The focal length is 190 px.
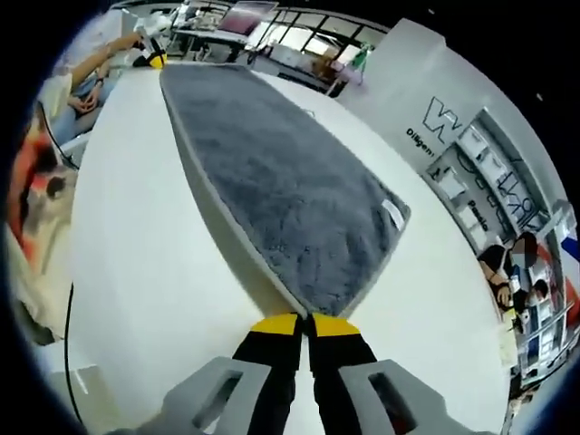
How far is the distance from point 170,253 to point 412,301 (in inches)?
10.28

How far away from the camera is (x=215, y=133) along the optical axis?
0.190 m

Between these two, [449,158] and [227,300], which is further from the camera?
[449,158]

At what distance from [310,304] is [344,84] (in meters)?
3.008

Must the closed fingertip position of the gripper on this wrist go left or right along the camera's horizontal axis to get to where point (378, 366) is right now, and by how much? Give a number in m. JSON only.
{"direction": "right", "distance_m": 0.021}

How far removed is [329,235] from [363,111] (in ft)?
9.219

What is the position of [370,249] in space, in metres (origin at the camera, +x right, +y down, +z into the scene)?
(0.072, 0.024, 0.190)

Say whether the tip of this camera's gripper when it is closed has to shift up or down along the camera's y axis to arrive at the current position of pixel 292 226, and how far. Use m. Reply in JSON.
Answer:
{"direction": "up", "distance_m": 0.056}

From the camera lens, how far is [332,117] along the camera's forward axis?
22.29 inches

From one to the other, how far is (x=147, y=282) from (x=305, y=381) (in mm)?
120

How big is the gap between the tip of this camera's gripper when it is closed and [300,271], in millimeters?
27

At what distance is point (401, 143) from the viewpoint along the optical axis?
219.0 centimetres

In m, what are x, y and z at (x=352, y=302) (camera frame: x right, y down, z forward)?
(0.042, 0.062, 0.144)

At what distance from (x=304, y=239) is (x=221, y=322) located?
0.299 ft

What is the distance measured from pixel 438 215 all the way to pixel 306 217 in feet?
2.062

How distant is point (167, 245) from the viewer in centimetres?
10.8

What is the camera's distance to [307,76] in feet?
6.255

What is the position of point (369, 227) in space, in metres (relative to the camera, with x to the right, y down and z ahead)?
(0.080, 0.001, 0.213)

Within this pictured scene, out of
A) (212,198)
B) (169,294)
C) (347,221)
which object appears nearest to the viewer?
(169,294)

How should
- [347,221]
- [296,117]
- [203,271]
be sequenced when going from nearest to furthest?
[203,271]
[347,221]
[296,117]

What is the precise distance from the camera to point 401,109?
1.976m

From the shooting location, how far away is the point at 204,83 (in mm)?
276

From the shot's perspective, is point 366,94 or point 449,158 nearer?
point 449,158

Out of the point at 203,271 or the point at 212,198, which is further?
the point at 212,198

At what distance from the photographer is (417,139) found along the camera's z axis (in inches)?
79.43

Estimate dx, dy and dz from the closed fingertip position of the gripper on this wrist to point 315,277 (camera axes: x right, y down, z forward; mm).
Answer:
(0, -17, 12)

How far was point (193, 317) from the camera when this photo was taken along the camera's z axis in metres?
0.092
